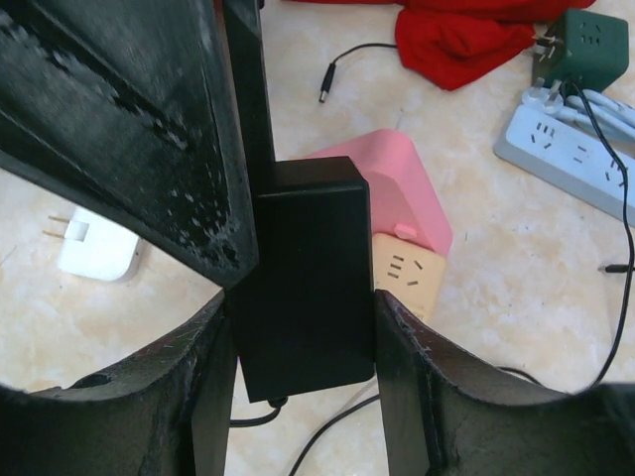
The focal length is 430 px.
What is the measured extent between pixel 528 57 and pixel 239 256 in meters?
0.433

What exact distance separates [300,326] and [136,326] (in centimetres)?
24.0

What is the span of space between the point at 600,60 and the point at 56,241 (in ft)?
1.549

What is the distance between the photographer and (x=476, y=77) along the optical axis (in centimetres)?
40.5

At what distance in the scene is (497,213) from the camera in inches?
14.66

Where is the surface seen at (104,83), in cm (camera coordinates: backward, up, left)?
(-7.9, 2.9, 3.9)

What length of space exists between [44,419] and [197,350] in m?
0.055

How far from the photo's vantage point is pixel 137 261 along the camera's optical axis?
0.336 m

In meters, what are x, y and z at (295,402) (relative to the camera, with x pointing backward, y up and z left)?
(-0.318, -0.122, 0.017)

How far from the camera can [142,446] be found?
67mm

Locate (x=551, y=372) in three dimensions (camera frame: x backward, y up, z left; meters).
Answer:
(-0.338, -0.108, -0.187)

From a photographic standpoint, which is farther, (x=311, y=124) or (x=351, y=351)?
(x=311, y=124)

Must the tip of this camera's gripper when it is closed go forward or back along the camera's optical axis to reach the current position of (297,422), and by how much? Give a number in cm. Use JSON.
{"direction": "forward", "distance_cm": 16.6}

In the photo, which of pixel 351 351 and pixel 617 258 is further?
pixel 617 258

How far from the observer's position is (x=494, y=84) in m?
0.410

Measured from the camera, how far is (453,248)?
0.361m

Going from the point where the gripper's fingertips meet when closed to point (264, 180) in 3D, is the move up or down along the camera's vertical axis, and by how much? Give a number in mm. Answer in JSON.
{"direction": "up", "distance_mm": 37}

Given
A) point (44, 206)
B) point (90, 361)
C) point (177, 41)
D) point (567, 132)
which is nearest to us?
point (177, 41)

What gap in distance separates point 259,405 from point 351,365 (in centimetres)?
20.3

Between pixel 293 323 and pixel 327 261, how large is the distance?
23 millimetres

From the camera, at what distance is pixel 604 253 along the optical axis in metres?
0.370

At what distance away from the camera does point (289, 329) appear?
129 mm

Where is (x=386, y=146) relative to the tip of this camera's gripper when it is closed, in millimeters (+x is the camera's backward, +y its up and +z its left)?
(-95, 74, -42)

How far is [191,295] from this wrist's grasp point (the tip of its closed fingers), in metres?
0.210

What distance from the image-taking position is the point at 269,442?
31.0 cm

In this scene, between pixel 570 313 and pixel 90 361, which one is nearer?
pixel 90 361

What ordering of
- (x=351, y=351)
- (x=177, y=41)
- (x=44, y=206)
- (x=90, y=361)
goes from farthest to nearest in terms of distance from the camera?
(x=44, y=206), (x=90, y=361), (x=351, y=351), (x=177, y=41)
